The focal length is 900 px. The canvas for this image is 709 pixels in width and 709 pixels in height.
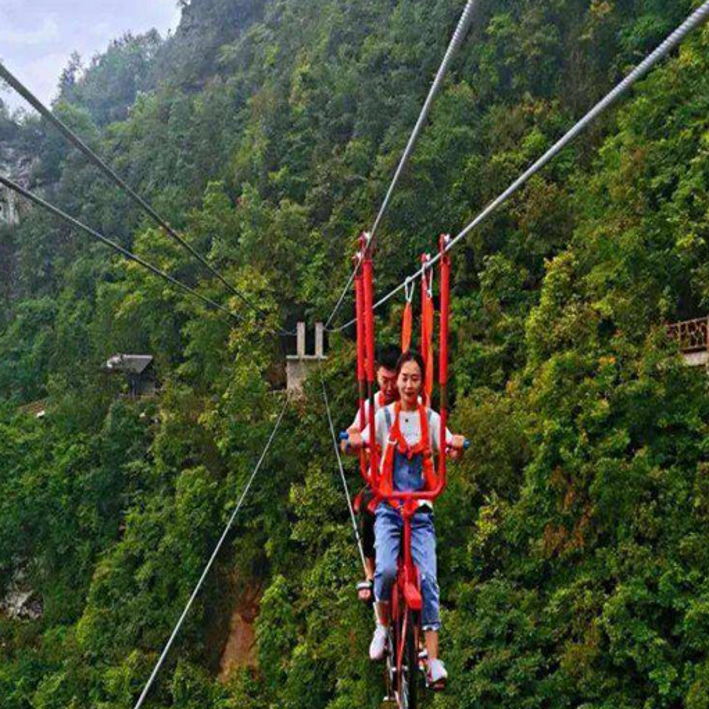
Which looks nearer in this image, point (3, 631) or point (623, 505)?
point (623, 505)

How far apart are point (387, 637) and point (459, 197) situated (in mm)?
10325

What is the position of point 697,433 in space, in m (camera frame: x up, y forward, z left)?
(-0.74, 8.31, -3.20)

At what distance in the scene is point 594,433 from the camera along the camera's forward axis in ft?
28.2

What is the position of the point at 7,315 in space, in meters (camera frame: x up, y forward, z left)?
(1.17, 28.17, 10.59)

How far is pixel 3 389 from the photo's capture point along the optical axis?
80.7 feet

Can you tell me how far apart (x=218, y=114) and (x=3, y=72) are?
22.2 meters

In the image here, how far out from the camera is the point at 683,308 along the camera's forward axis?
9.67 metres

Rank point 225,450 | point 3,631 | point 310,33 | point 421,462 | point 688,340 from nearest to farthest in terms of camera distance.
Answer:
point 421,462 → point 688,340 → point 225,450 → point 3,631 → point 310,33

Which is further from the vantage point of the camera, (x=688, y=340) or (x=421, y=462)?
(x=688, y=340)

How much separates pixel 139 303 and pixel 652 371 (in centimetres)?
1307

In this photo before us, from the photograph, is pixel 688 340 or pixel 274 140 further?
pixel 274 140

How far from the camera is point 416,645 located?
3.88 meters

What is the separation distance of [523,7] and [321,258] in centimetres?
538

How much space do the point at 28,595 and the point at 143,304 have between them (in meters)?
6.50

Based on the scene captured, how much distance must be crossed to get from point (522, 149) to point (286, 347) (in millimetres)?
5810

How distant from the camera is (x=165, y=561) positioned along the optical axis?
14897 millimetres

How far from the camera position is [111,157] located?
1112 inches

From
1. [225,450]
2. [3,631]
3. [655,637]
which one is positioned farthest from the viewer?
[3,631]

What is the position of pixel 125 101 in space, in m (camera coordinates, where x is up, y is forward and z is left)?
(13.21, 48.57, 11.98)

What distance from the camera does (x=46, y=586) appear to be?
18.3m

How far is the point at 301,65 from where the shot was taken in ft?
69.9

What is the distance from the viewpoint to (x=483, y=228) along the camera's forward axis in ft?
42.6
